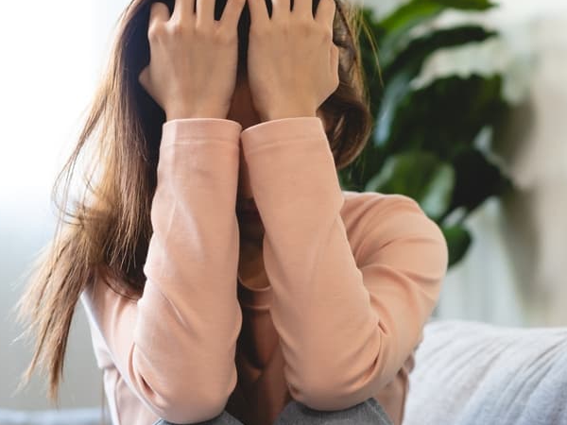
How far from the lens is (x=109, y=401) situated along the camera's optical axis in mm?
1100

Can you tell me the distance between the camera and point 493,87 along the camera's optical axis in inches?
76.5

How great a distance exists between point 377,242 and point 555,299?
872 millimetres

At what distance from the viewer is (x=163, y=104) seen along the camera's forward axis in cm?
101

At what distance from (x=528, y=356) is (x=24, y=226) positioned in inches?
55.4

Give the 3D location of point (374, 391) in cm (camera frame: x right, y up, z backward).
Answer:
(8, -16, -92)

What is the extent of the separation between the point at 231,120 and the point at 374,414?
342 mm

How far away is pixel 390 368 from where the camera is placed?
931 millimetres

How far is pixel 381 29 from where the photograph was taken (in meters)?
2.00

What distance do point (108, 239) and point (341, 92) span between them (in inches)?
12.7

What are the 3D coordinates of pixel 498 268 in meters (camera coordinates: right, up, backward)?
(0.43, -0.11, -2.02)

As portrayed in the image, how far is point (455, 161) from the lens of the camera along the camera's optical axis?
1.92 metres

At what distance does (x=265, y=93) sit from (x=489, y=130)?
3.81ft

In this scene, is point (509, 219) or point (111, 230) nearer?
point (111, 230)

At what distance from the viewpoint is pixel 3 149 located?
2241 mm

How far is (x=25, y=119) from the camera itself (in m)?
2.26

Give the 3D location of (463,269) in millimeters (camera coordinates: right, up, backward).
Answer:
(384, -122, -2135)

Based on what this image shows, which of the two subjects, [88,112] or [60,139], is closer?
[88,112]

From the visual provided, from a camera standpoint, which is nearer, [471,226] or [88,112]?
[88,112]

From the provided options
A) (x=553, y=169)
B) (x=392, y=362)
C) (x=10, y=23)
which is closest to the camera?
(x=392, y=362)

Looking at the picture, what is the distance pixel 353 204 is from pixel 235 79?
0.69 ft

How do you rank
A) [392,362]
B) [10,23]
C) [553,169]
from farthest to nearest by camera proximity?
[10,23]
[553,169]
[392,362]

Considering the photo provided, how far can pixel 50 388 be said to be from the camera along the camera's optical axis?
1.11 meters
